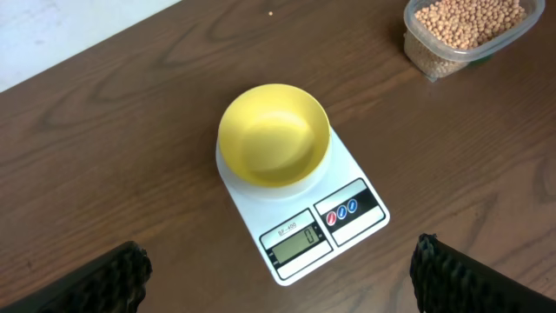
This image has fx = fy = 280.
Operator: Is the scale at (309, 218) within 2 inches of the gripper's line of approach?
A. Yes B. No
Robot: B
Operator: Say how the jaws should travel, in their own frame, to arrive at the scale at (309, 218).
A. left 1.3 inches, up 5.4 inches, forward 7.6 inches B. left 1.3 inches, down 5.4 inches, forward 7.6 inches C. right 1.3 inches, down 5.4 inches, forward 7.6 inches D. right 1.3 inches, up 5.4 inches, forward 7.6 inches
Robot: C
